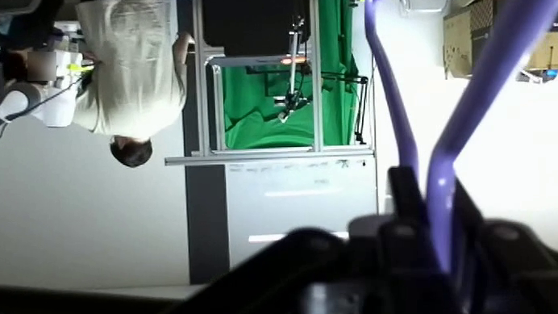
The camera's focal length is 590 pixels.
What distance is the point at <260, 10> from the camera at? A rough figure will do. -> Around 9 feet.
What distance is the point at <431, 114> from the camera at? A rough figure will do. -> Around 15 feet.
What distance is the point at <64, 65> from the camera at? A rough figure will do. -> Around 7 feet.
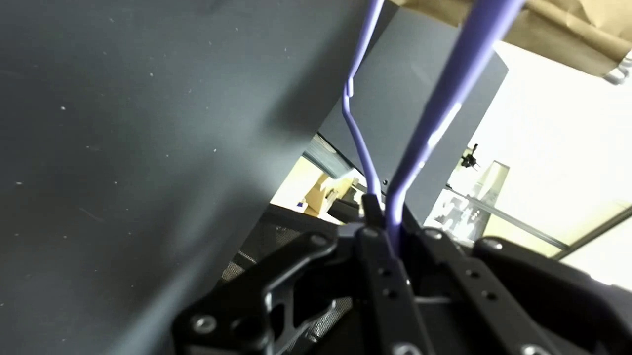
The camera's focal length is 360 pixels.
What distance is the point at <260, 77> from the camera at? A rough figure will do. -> Around 1 foot.
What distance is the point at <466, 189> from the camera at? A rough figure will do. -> Around 15 feet.
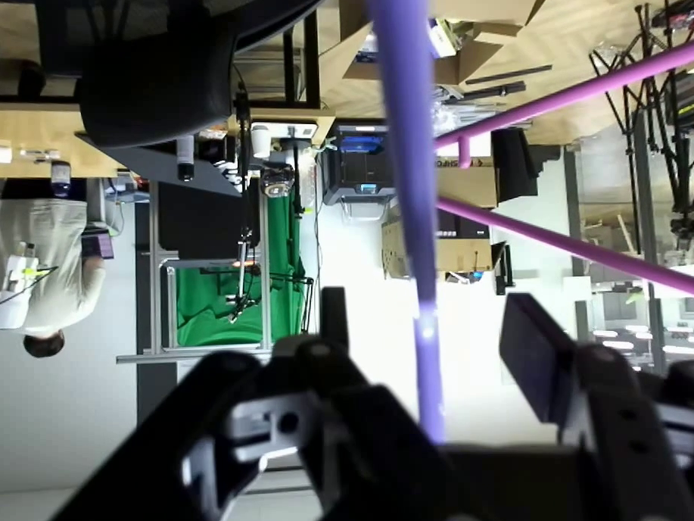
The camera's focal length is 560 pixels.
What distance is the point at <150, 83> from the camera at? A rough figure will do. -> Around 3 feet.
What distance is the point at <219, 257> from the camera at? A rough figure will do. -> Around 9 feet.
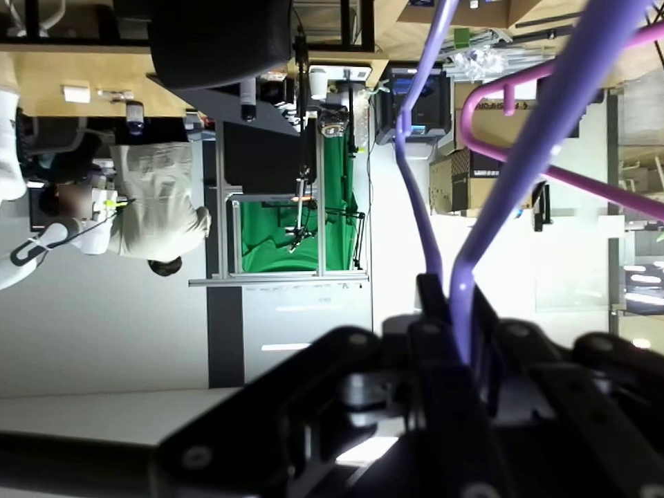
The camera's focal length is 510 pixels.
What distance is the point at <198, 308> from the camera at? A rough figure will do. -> Around 14 feet.
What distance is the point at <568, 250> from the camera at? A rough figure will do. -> Around 16 feet.
